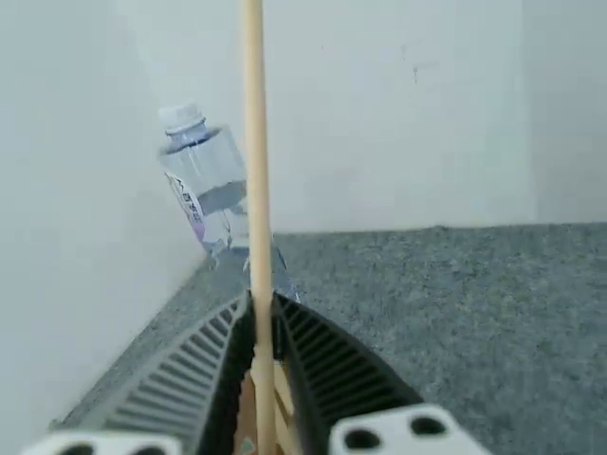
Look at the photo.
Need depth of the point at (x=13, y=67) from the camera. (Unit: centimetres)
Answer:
42.6 cm.
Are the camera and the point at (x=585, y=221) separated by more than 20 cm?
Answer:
Yes.
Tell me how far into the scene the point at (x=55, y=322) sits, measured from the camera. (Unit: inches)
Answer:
17.7 in.
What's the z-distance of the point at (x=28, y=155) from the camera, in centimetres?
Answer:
43.5 cm.
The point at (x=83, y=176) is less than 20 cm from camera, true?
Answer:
No.
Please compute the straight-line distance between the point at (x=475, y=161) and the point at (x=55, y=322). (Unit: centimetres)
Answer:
47.3 cm.
